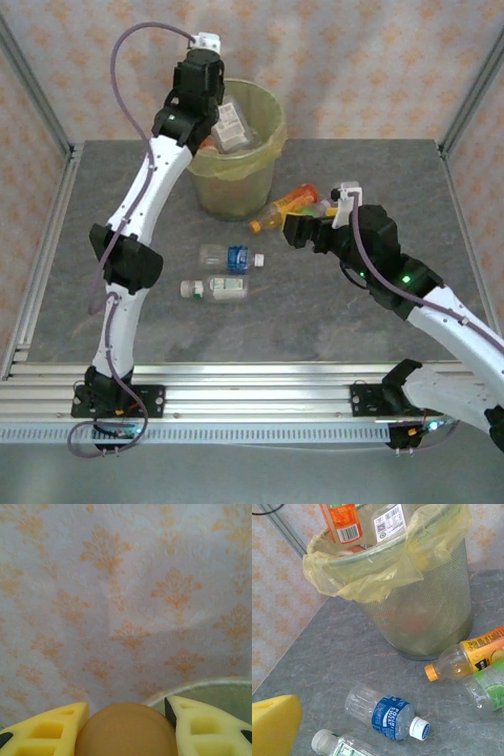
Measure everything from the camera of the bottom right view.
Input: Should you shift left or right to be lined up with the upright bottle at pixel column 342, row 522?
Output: Left
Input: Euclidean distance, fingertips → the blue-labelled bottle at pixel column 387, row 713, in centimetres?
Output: 26.6cm
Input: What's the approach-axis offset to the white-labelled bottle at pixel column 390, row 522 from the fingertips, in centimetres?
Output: 34.0cm
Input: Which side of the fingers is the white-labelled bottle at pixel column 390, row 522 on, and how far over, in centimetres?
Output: Left by 2.2cm
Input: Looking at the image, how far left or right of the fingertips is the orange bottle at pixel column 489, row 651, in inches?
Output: Right by 5.8in
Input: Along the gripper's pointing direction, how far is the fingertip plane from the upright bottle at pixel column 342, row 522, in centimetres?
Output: 31.1cm
